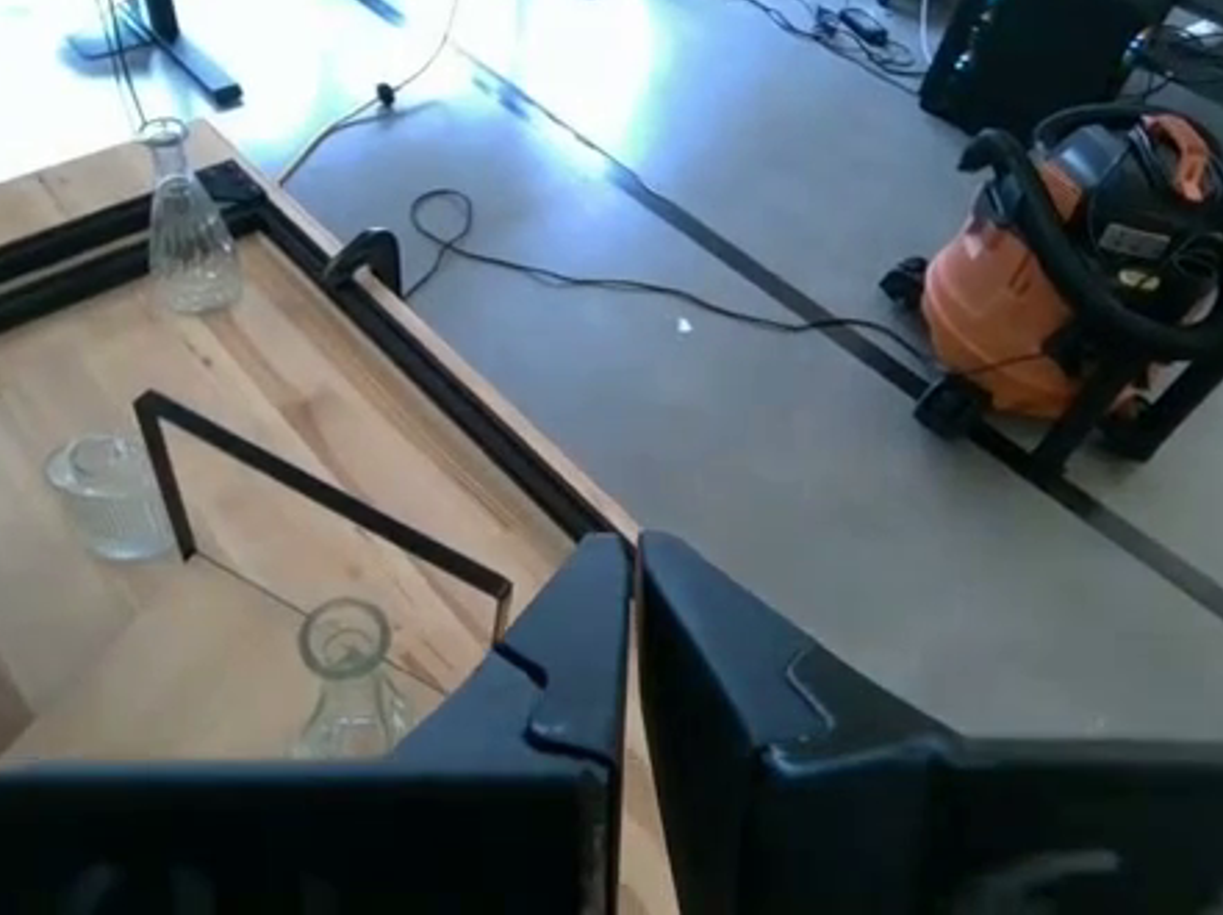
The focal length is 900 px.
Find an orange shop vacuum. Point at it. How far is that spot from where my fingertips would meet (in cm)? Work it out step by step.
Where the fingertips would meet: at (633, 569), depth ≈ 10.9 cm
Orange shop vacuum: at (1091, 286), depth ≈ 154.7 cm
Forward = object depth - fingertip depth = 154.7 - 10.9 = 143.8 cm
Right of the fingertips ≈ 93.3 cm
Down from the fingertips ≈ -24.1 cm
Total distance = sqrt(forward^2 + right^2 + down^2) = sqrt(143.8^2 + 93.3^2 + (-24.1)^2) = 173.1 cm
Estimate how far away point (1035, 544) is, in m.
1.733
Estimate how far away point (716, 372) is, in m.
1.960
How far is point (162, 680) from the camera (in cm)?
47.3
